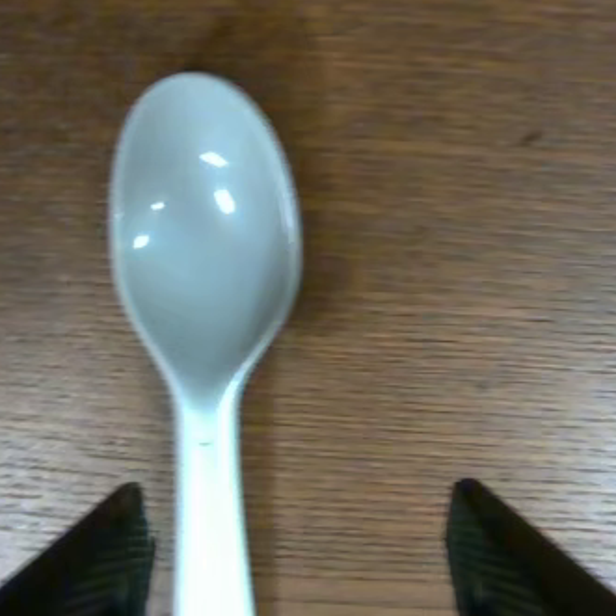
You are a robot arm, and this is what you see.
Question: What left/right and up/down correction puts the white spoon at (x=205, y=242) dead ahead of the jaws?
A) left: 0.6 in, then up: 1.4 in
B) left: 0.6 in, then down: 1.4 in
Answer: A

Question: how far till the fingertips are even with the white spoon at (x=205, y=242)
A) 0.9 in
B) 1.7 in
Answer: A

